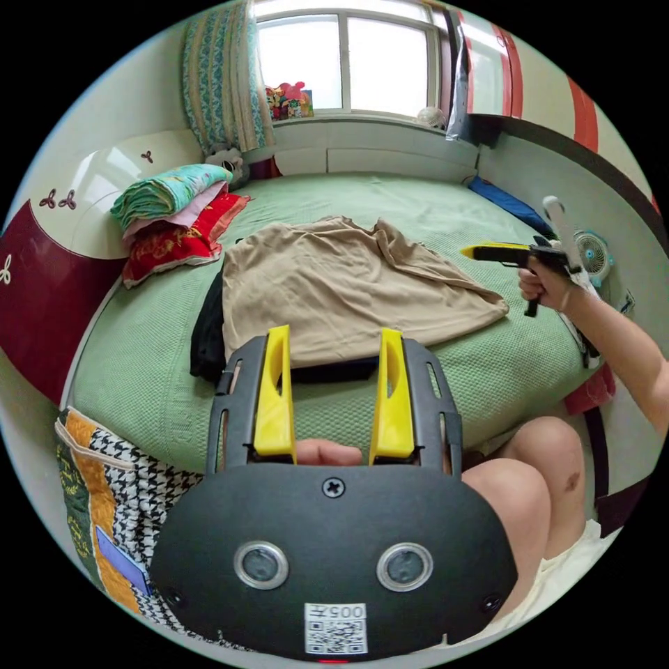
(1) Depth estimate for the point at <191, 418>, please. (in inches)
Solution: 7.6 in
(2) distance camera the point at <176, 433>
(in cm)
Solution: 18.1 cm
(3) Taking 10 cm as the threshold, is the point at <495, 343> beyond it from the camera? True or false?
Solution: True
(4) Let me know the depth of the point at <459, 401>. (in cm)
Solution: 21.4 cm
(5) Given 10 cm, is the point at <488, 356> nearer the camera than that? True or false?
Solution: False
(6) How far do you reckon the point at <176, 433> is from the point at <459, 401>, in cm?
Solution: 36.6 cm
